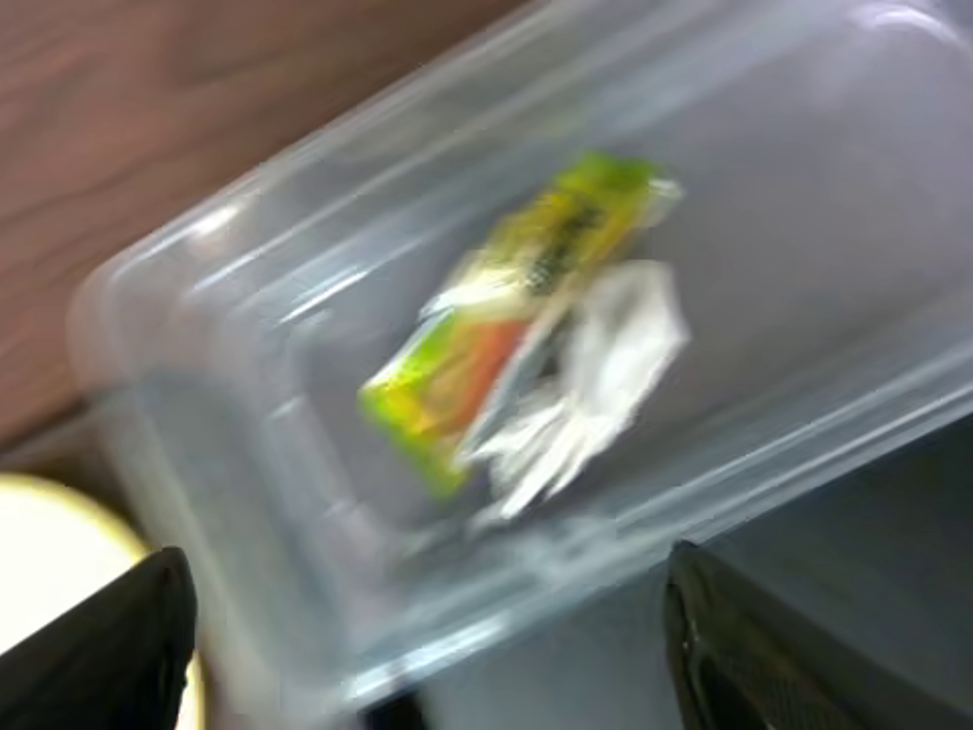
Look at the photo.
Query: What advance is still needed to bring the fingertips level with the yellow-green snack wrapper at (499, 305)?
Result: Approximately 15.1 centimeters.
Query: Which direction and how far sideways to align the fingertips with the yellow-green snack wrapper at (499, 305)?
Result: 2.9 centimeters to the right, roughly.
